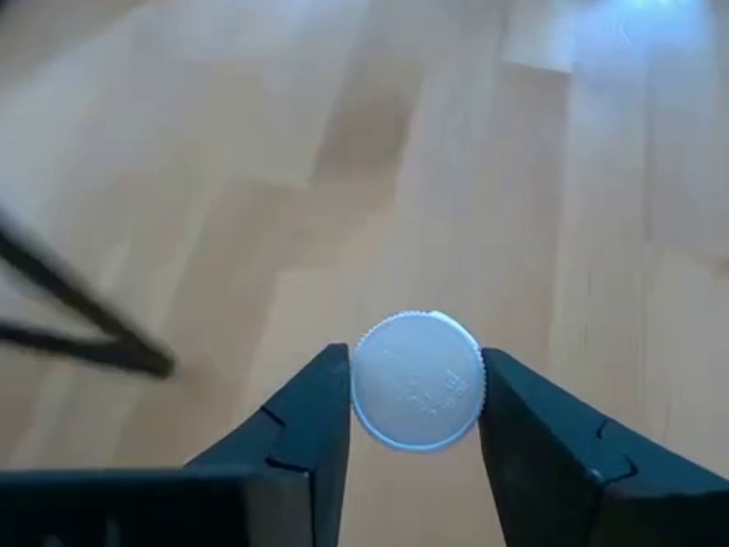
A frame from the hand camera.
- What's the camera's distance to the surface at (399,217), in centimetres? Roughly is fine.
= 29
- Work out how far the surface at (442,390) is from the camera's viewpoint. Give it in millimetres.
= 100
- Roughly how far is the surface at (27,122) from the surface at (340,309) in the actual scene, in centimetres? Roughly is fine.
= 23
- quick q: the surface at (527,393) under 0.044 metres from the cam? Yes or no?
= No.
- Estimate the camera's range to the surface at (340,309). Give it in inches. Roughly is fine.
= 11
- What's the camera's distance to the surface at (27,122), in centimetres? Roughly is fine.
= 33
